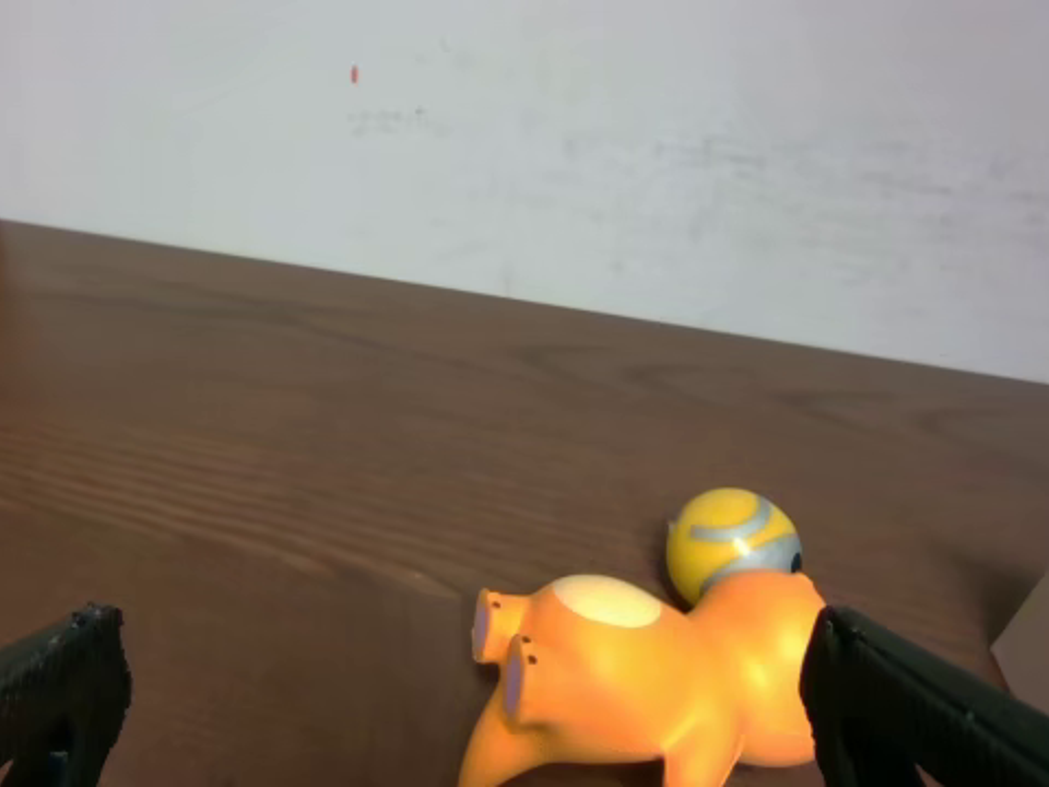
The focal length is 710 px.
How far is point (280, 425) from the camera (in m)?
0.428
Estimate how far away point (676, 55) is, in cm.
49.6
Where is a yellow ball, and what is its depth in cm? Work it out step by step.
Location: (735, 536)
Edges: (667, 558), (787, 519)
Span in pixels = √((787 − 667)² + (558 − 519)²) = 126 px
True span ≈ 5.4 cm
Distance from the camera = focal length × true span ÷ span in pixels = 710 × 5.4 ÷ 126 = 30.4 cm
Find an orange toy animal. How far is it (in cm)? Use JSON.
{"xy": [637, 680], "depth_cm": 22.0}
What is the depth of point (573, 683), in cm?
21.6
